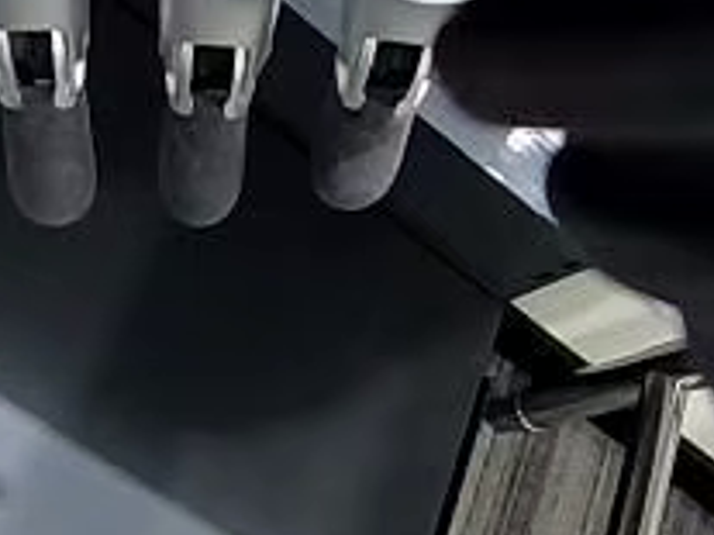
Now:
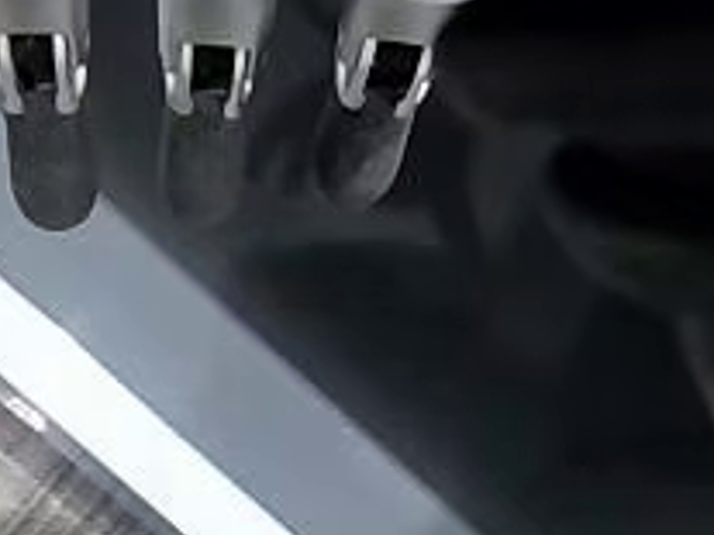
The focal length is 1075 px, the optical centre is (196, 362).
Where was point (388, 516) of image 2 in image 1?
out of view
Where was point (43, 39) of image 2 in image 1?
on the gripper
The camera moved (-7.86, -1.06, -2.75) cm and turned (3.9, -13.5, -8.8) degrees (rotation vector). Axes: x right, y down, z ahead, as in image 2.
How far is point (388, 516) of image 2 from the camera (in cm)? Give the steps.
In image 1: out of view, so can't triangulate
Estimated depth ≈ 51.1 cm
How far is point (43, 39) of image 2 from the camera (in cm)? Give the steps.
In image 1: it moves with the camera, so can't triangulate
Estimated depth ≈ 17.5 cm
